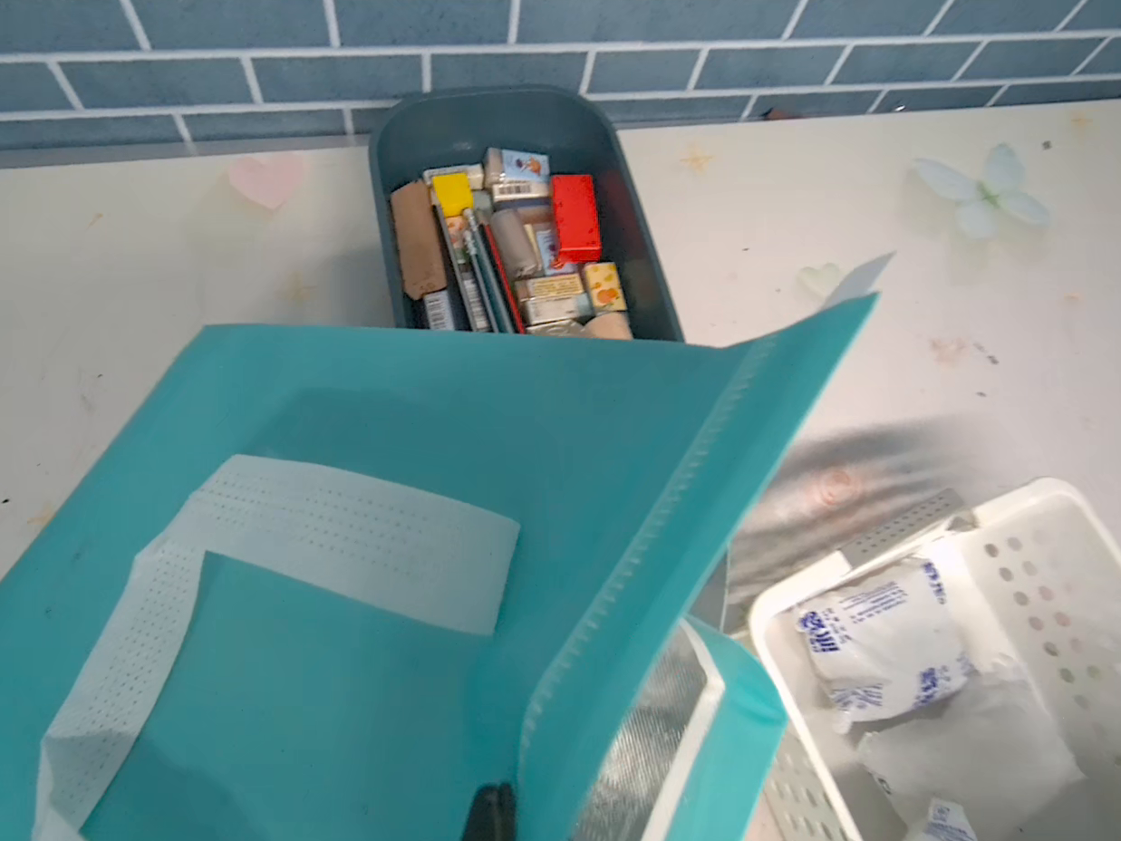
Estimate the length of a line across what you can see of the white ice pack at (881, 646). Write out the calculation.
Real size ≈ 9.0 cm
Opposite edges: (816, 673), (952, 617)
Size in the image = √((952 - 816)² + (673 - 617)²) = 147 px
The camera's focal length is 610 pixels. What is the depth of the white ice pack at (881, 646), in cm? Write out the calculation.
Depth = focal length × real size / size in the image = 610 × 9.0 / 147 = 37.3 cm
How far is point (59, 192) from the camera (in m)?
0.432
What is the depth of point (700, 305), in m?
0.452
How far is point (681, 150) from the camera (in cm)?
50.3
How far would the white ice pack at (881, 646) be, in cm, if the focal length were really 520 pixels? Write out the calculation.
Depth = focal length × real size / size in the image = 520 × 9.0 / 147 = 31.8 cm
